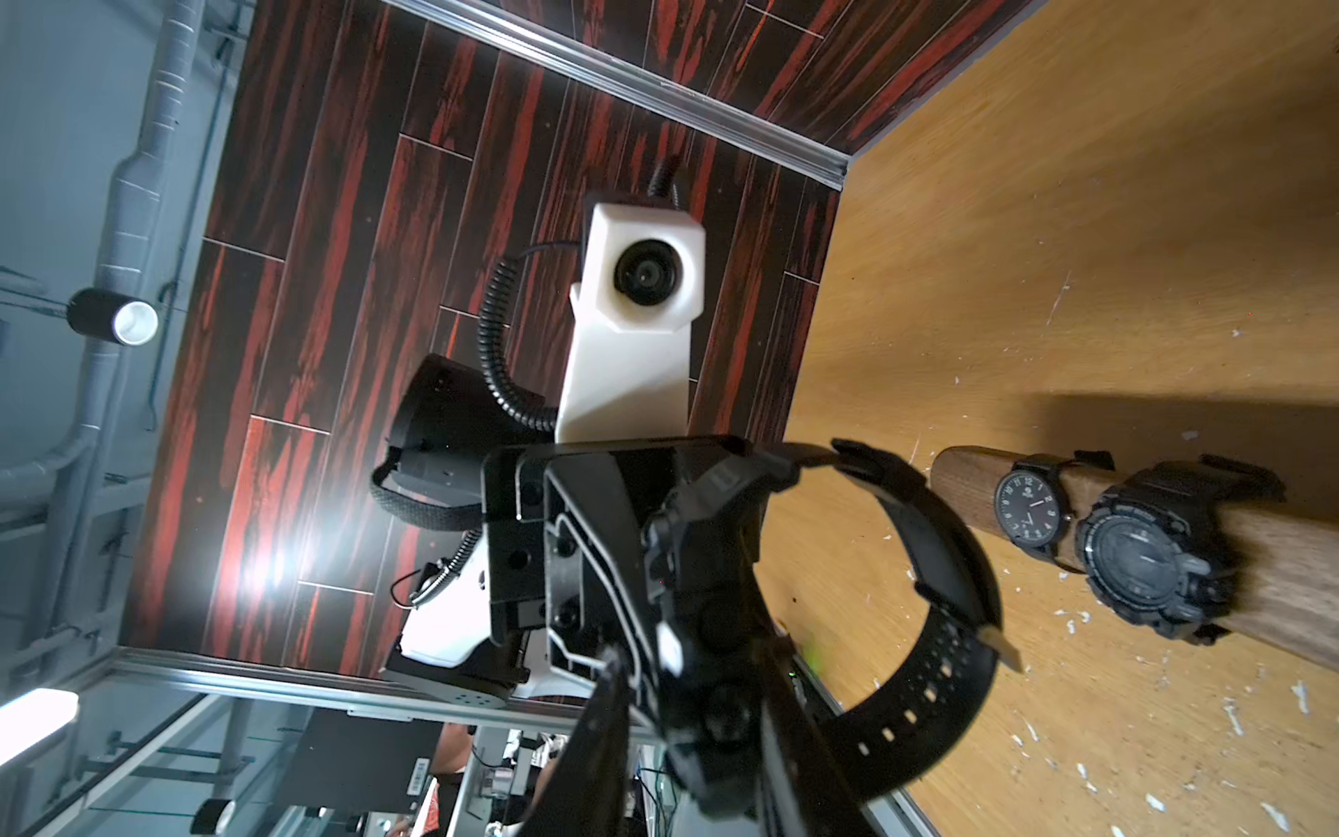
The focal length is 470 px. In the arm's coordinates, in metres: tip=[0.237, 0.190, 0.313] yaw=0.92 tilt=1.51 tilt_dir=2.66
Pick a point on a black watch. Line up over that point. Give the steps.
Black watch: at (1151, 545)
Spot straight below the gripper: (835, 711)
Gap right in the picture: about 0.008 m
Gap up in the picture: about 0.084 m
Picture right, in the arm's axes = (cos(yaw), sin(yaw)) = (cos(0.92), sin(0.92)) = (0.606, 0.796)
Picture up, in the arm's axes = (-sin(yaw), cos(yaw)) = (-0.796, 0.606)
Move = gap right * picture right + gap up * picture up = 0.008 * (0.606, 0.796) + 0.084 * (-0.796, 0.606) = (-0.062, 0.057) m
Goal = tip + move = (0.237, 0.190) + (-0.062, 0.057) = (0.175, 0.247) m
Distance to move = sqrt((-0.062)^2 + 0.057^2) = 0.084 m
Lined up before moving (within 0.02 m)? 0.084 >= 0.02, so no
